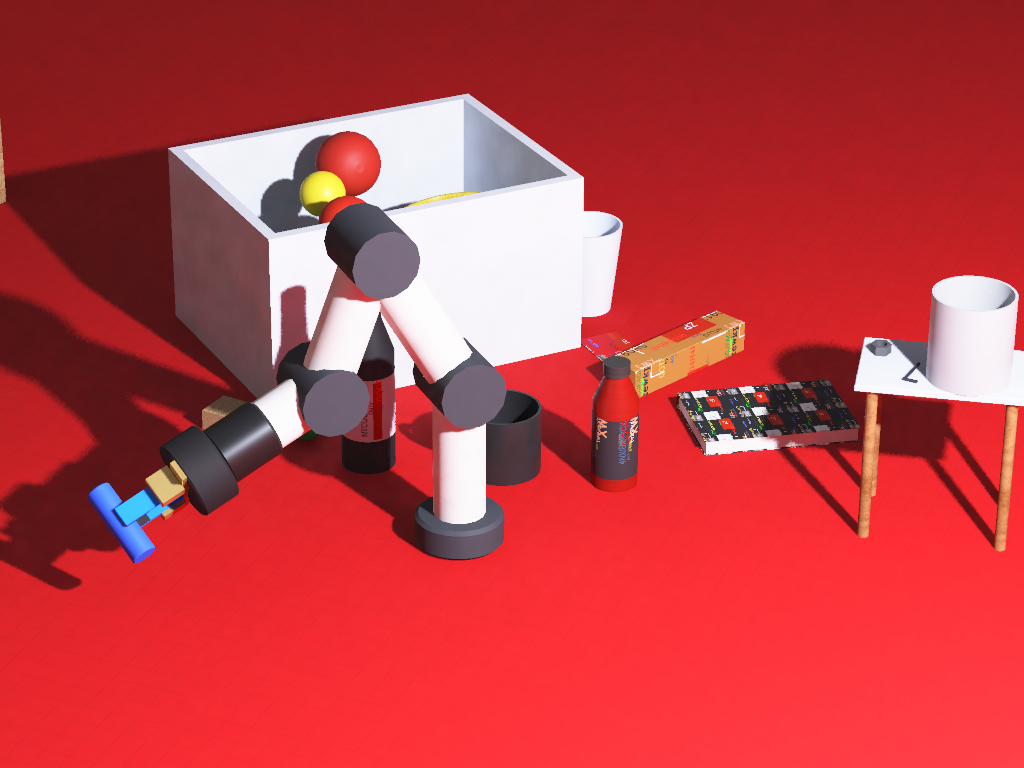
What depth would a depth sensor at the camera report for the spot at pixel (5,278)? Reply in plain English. The depth of the spot at pixel (5,278) is 3.87 m.
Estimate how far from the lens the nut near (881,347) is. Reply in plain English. As far as I can tell, the nut near (881,347) is 3.27 m from the camera.
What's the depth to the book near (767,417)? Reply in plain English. The picture puts the book near (767,417) at a depth of 3.50 m.
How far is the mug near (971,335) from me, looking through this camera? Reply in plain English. The camera sees the mug near (971,335) at a depth of 3.16 m.
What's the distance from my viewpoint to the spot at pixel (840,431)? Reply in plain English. The z-distance from the camera to the spot at pixel (840,431) is 3.48 m.
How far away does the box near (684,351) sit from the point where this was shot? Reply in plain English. The picture puts the box near (684,351) at a depth of 3.62 m.
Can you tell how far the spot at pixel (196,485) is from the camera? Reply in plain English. The range from the camera to the spot at pixel (196,485) is 3.08 m.
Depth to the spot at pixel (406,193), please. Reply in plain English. The depth of the spot at pixel (406,193) is 3.84 m.
